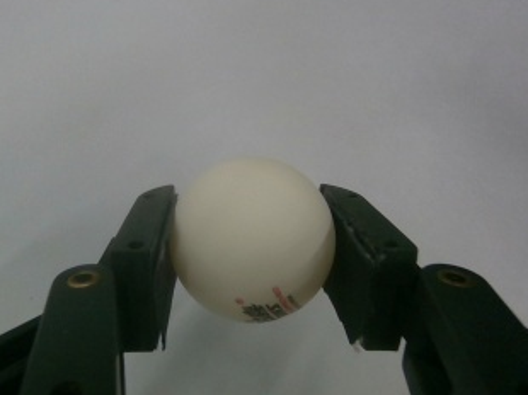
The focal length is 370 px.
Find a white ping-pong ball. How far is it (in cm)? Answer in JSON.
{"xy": [252, 234], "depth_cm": 6.9}
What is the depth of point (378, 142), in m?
0.203
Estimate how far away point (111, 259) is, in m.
0.066
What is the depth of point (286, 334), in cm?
14.3
